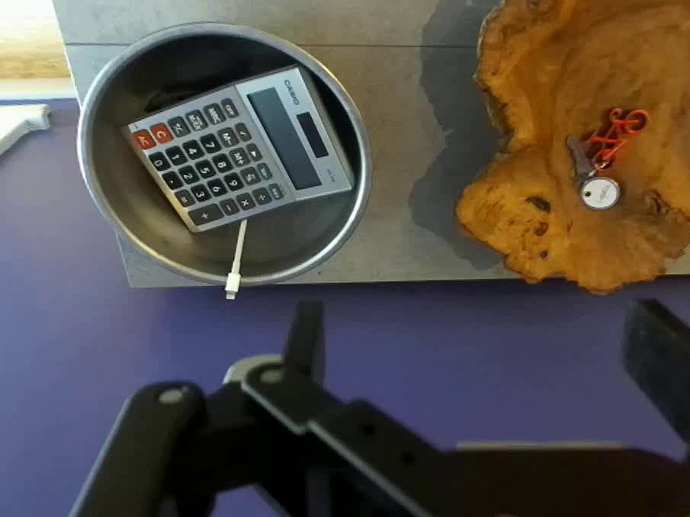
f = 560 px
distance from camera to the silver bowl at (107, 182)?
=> Its depth is about 41.3 centimetres.
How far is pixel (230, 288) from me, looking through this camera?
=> Close to 43.1 centimetres.
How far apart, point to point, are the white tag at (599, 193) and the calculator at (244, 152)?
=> Roughly 29.6 centimetres.
